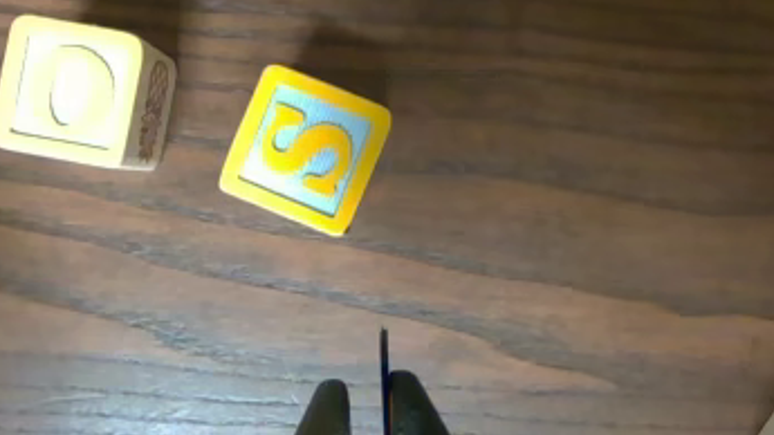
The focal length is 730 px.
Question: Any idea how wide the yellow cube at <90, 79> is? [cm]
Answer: around 3.8 cm

